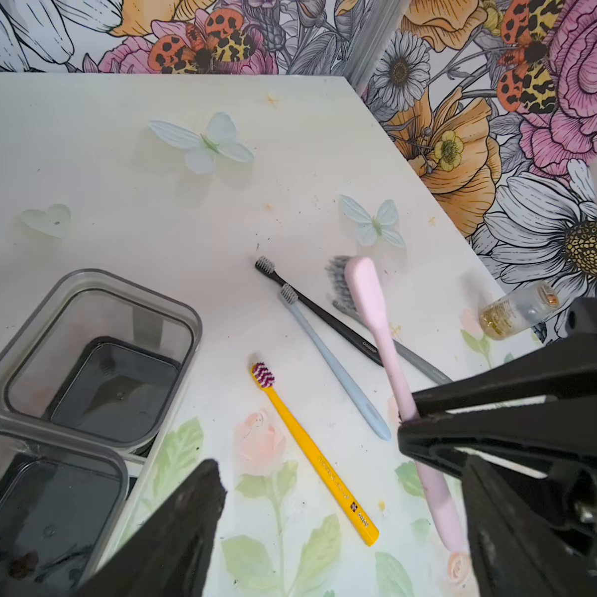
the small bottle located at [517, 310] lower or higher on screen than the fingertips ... higher
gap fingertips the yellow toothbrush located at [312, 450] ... 22.7 cm
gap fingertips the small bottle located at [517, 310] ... 43.0 cm
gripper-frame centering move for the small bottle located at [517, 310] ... right: 23.4 cm / down: 14.1 cm
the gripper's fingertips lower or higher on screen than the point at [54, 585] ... higher
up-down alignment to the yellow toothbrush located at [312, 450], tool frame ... down: 17.1 cm
